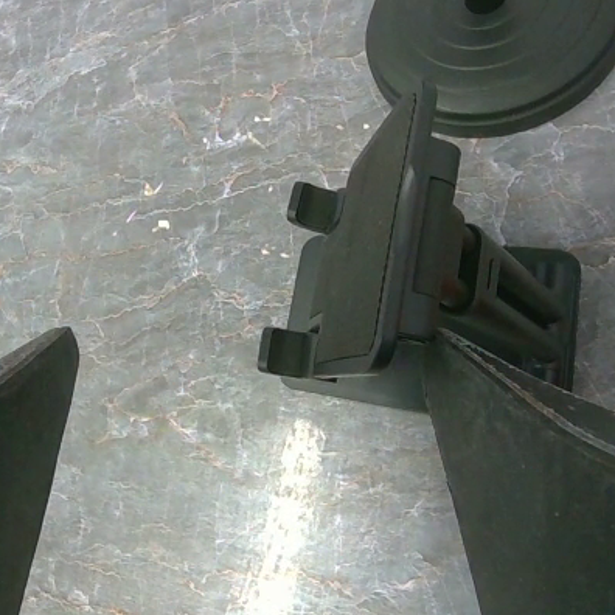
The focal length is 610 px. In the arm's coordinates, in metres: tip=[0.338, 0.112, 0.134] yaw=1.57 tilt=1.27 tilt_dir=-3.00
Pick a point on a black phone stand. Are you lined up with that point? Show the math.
Black phone stand: pixel (368, 258)
Spot straight below the gripper: (367, 403)
Error right in the picture ≈ 0.030 m
Error up in the picture ≈ 0.018 m
Picture right, in the arm's axes = (cos(yaw), sin(yaw)) = (cos(1.57), sin(1.57)) = (0.001, 1.000)
Picture up, in the arm's axes = (-sin(yaw), cos(yaw)) = (-1.000, 0.001)
Move = error right * picture right + error up * picture up = 0.030 * (0.001, 1.000) + 0.018 * (-1.000, 0.001) = (-0.018, 0.030) m
Target = tip + move = (0.338, 0.112) + (-0.018, 0.030) = (0.320, 0.142) m
Distance to move = sqrt((-0.018)^2 + 0.030^2) = 0.035 m
Lined up (within 0.02 m)? 0.035 >= 0.02, so no
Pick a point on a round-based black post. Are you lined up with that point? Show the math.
Round-based black post: pixel (502, 17)
Spot straight below the gripper: (367, 403)
Error right in the picture ≈ 0.075 m
Error up in the picture ≈ 0.154 m
Picture right, in the arm's axes = (cos(yaw), sin(yaw)) = (cos(1.57), sin(1.57)) = (0.001, 1.000)
Picture up, in the arm's axes = (-sin(yaw), cos(yaw)) = (-1.000, 0.001)
Move = error right * picture right + error up * picture up = 0.075 * (0.001, 1.000) + 0.154 * (-1.000, 0.001) = (-0.154, 0.075) m
Target = tip + move = (0.338, 0.112) + (-0.154, 0.075) = (0.184, 0.187) m
Distance to move = sqrt((-0.154)^2 + 0.075^2) = 0.171 m
Lined up (within 0.02 m)? 0.171 >= 0.02, so no
